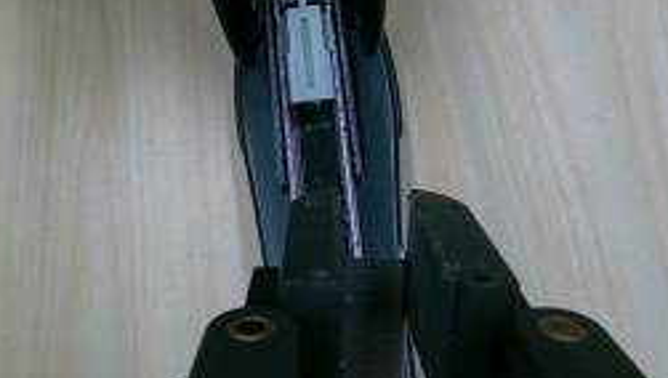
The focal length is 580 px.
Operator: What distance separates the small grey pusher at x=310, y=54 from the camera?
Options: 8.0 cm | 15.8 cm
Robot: 15.8 cm
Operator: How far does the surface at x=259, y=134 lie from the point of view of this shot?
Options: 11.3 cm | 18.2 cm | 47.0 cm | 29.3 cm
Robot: 18.2 cm
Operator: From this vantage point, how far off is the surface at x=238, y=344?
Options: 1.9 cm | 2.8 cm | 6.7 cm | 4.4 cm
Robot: 6.7 cm
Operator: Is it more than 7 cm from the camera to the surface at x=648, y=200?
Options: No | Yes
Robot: Yes
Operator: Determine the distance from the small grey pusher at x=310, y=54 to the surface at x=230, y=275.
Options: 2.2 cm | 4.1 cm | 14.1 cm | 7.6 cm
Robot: 7.6 cm
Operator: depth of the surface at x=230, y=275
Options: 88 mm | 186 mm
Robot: 186 mm
